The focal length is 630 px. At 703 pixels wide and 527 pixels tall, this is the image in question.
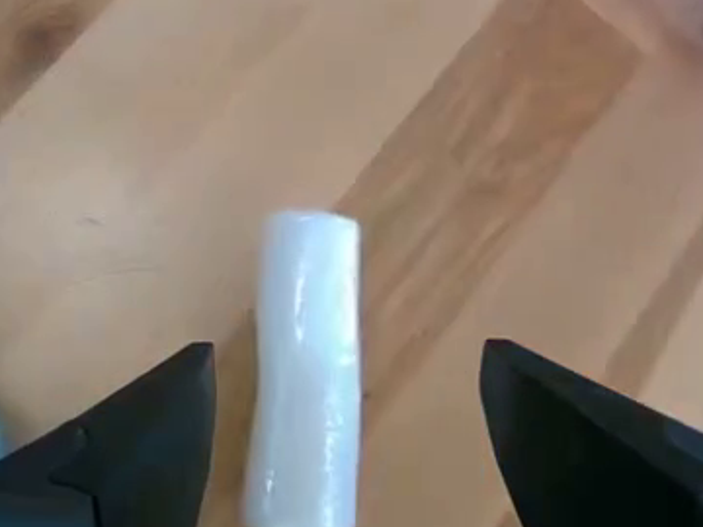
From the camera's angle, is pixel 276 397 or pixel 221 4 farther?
pixel 221 4

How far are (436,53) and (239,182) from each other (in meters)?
0.07

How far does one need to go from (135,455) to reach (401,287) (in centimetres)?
13.0

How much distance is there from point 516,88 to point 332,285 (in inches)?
3.58

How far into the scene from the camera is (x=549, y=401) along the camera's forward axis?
0.09 meters

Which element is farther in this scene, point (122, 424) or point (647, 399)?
point (647, 399)

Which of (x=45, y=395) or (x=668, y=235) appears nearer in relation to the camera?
(x=45, y=395)

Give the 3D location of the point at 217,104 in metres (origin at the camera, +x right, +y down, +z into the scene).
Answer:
(-0.040, -0.048, 0.186)

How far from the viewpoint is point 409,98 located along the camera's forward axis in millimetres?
197

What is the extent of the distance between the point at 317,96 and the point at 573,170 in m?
0.08

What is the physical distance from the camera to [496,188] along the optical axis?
0.651 ft

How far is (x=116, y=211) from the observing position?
17.7cm

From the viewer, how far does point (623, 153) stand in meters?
0.21

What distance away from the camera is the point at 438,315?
0.19 metres

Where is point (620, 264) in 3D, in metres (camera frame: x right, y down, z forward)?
(0.082, 0.000, 0.202)

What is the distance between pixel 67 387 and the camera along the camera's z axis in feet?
0.55

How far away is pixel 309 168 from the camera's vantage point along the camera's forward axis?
0.19 metres

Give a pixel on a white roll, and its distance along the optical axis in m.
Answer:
(305, 377), 0.162 m
